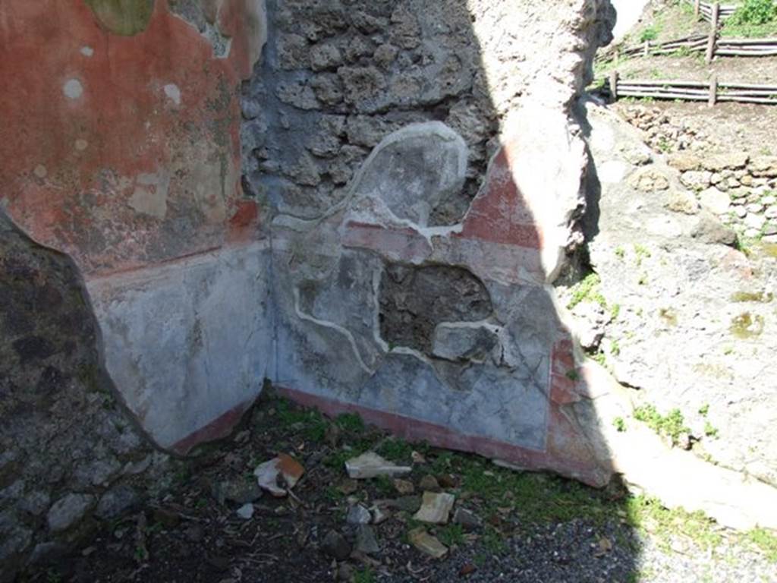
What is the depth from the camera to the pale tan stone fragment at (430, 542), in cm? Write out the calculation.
Edge pixels: (410, 530), (443, 556)
Real size parallel to the image plane ≈ 12.6 cm
Size in pixels = sqrt((443 - 410)^2 + (556 - 530)^2) = 42 px
Focal length ≈ 620 px
Distance from the camera = focal length * real size / size in pixels = 620 * 12.6 / 42 = 186.0 cm
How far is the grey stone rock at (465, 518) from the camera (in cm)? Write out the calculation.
Edge pixels: (453, 514), (482, 525)
Real size parallel to the image plane ≈ 9.6 cm
Size in pixels = sqrt((482 - 453)^2 + (525 - 514)^2) = 31 px
Distance from the camera = focal length * real size / size in pixels = 620 * 9.6 / 31 = 192.0 cm
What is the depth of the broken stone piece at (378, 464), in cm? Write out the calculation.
Edge pixels: (347, 473), (411, 467)
Real size parallel to the image plane ≈ 22.8 cm
Size in pixels = sqrt((411 - 347)^2 + (473 - 467)^2) = 64 px
Distance from the camera = focal length * real size / size in pixels = 620 * 22.8 / 64 = 220.9 cm
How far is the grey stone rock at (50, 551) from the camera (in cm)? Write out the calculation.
Edge pixels: (30, 556), (67, 550)
Real size parallel to the image plane ≈ 10.6 cm
Size in pixels = sqrt((67 - 30)^2 + (556 - 550)^2) = 37 px
Distance from the camera = focal length * real size / size in pixels = 620 * 10.6 / 37 = 177.6 cm
